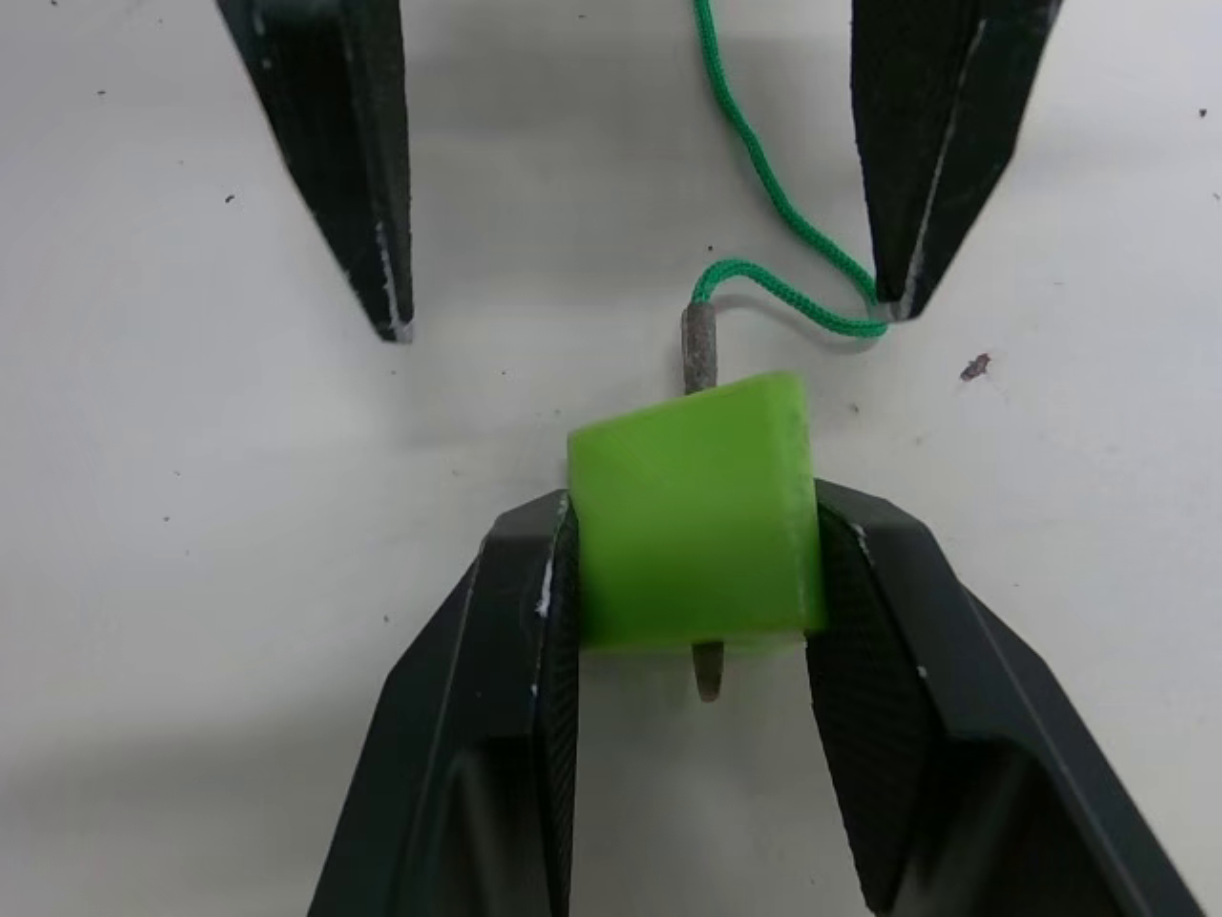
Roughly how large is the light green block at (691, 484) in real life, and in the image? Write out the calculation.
True span: about 2.7 cm
Opposite edges: (684, 398), (705, 640)
Apparent span = sqrt((705 - 684)^2 + (640 - 398)^2) = 243 px
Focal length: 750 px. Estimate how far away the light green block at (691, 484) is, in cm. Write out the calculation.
Distance from the camera = focal length * true span / apparent span = 750 * 2.7 / 243 = 8.3 cm
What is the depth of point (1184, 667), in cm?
10.8
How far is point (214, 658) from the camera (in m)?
0.095
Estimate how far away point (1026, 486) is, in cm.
11.5
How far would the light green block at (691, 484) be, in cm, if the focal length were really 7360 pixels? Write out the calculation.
Distance from the camera = focal length * true span / apparent span = 7360 * 2.7 / 243 = 81.8 cm
